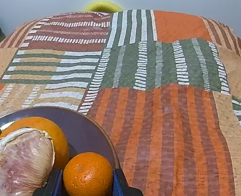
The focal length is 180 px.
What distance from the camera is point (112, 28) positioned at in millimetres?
397

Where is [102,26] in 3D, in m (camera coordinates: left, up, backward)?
(0.036, 0.174, -0.406)

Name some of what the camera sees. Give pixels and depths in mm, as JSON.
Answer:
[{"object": "large orange", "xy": [58, 143], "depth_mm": 130}]

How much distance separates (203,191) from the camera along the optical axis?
0.419ft

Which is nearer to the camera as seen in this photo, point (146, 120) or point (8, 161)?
point (8, 161)

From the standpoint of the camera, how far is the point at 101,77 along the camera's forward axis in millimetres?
278

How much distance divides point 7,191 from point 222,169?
7.14 inches

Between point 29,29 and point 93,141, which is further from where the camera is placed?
point 29,29

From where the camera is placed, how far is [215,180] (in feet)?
0.438

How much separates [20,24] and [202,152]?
148.8 cm

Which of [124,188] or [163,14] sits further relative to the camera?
[163,14]

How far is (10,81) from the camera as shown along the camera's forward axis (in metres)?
0.295

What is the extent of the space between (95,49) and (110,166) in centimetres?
28.3

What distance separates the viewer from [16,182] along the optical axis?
0.082 m

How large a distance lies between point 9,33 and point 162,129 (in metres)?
1.532

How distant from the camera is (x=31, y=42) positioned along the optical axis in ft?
1.189

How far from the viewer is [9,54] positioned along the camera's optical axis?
34.6 centimetres

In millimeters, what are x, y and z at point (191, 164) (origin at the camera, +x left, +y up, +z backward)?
(-70, -58, -150)
